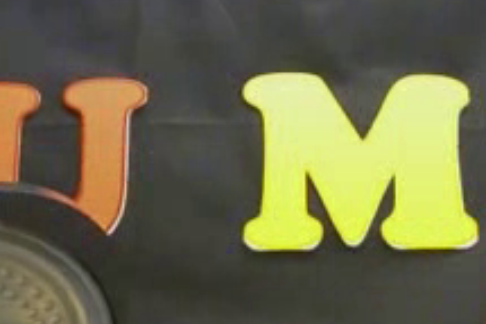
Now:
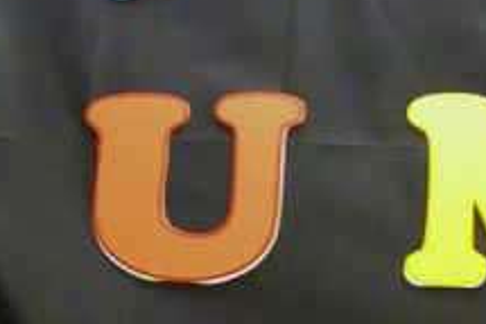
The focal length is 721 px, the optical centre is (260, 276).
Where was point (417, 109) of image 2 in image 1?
[252, 89]
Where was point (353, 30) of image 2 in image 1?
[193, 18]
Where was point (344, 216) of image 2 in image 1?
[186, 189]
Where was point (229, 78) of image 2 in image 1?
[76, 66]
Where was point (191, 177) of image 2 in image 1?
[41, 159]
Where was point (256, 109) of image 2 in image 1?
[102, 94]
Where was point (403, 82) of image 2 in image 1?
[239, 64]
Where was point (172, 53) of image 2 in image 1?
[23, 44]
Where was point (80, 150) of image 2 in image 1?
out of view
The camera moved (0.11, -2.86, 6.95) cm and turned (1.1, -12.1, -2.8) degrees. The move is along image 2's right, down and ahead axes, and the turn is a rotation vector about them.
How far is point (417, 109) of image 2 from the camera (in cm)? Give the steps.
Same point in image 1: (252, 89)
Lens distortion: too large to triangulate
Estimated depth ≈ 89.3 cm
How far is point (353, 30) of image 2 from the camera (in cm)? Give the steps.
Same point in image 1: (193, 18)
Lens distortion: too large to triangulate
Estimated depth ≈ 91.5 cm
